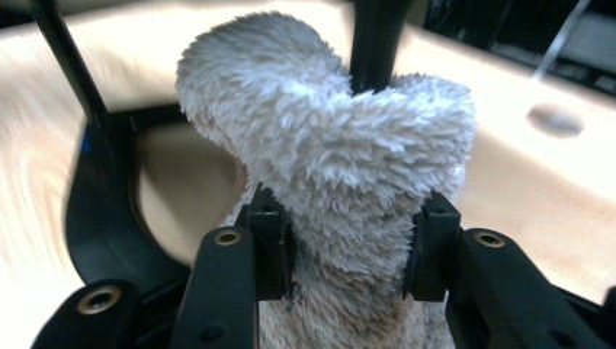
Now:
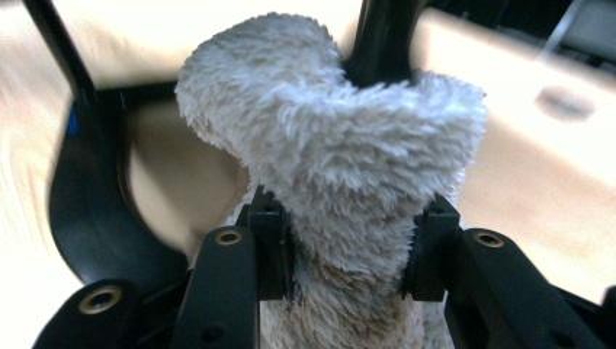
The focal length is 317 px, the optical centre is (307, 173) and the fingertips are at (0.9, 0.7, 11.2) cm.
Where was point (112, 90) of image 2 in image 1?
[123, 113]
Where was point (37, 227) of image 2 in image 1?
[54, 246]
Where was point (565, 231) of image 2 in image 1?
[559, 243]
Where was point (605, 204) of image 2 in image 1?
[598, 216]
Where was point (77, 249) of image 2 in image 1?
[92, 265]
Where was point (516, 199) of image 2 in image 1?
[510, 212]
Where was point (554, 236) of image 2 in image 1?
[547, 247]
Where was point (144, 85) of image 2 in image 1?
[153, 107]
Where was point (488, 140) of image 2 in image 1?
[481, 155]
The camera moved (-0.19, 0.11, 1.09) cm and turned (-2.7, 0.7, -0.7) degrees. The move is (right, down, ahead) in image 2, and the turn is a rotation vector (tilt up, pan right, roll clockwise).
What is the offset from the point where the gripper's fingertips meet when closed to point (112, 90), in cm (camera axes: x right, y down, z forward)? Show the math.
In image 1: (123, 113)
Lens distortion: small
With the camera's turn undone = (123, 113) rotated by (2.7, -0.7, 0.7) degrees = (117, 95)
Disparity in x = 117 − 112 = 5 px, too small to triangulate
Depth by eye ≈ 26.3 cm
Right of the camera ≈ -16.3 cm
Down from the camera ≈ -7.0 cm
Offset = (right, down, depth) − fingertips = (-16.3, -7.0, 26.3) − (0.9, 0.7, 11.2) = (-17.2, -7.7, 15.1) cm
If I closed now, would that point be between the fingertips? no
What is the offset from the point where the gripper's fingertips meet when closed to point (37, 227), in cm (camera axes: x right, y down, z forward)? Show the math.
In image 1: (54, 246)
Lens distortion: small, but the parallax is too slight for a reliable depth
Depth by eye ≈ 18.5 cm
Right of the camera ≈ -16.0 cm
Down from the camera ≈ 3.2 cm
Offset = (right, down, depth) − fingertips = (-16.0, 3.2, 18.5) − (0.9, 0.7, 11.2) = (-16.9, 2.5, 7.3) cm
If I closed now, would that point be between the fingertips? no
